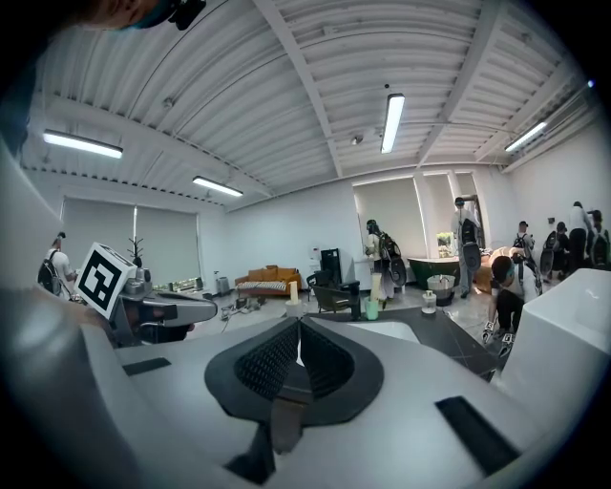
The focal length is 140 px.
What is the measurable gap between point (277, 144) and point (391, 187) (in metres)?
2.742

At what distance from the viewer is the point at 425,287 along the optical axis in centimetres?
227.4

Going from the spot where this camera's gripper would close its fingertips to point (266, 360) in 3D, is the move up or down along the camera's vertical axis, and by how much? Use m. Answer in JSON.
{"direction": "down", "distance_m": 0.019}

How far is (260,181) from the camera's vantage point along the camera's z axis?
10.721 feet

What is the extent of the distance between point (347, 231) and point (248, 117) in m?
2.871

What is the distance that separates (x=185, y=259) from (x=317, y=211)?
3.744 m

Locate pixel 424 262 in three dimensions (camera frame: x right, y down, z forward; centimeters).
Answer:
(229.5, 29.7, 225.3)

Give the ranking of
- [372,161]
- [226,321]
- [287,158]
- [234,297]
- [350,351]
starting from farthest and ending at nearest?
[234,297] > [372,161] > [287,158] > [226,321] > [350,351]

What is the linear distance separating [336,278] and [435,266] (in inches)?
77.89

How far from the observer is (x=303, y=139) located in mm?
2053

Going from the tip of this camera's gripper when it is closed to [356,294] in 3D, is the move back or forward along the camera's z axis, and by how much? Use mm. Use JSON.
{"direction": "forward", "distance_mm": 515}

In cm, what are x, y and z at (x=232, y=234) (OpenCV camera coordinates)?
(-225.7, -38.4, 436.3)

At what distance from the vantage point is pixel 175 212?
3.062 meters

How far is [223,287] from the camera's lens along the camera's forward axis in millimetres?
3845

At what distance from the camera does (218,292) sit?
151.18 inches

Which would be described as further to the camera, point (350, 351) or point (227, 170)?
point (227, 170)

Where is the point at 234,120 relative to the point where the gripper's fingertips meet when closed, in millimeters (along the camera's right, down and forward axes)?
(-889, -1699, 1325)

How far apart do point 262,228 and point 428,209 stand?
428.2cm

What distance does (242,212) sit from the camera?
4249mm

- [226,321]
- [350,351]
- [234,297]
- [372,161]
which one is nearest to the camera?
[350,351]

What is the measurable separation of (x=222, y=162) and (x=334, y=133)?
2.020 metres

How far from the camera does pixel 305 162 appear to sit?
107.49 inches

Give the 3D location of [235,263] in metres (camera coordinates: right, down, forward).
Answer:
(-2.137, 0.529, 4.320)

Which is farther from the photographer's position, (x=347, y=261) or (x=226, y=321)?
(x=347, y=261)

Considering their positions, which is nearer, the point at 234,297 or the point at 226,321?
the point at 226,321

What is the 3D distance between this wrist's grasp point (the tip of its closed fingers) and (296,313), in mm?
638

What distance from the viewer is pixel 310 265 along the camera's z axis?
129.16 inches
